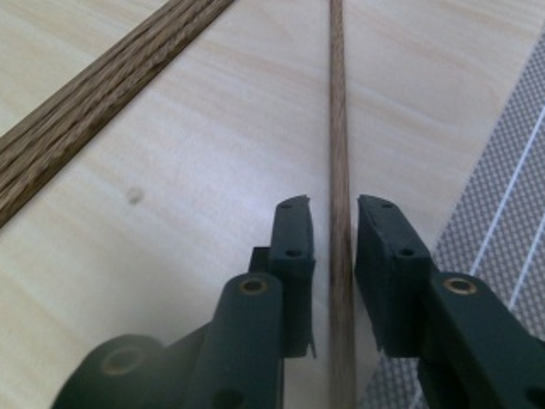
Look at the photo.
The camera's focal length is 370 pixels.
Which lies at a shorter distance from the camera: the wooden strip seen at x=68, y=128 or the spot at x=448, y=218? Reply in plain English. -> Of the spot at x=448, y=218 and the wooden strip seen at x=68, y=128, the one nearer the lens is the spot at x=448, y=218.
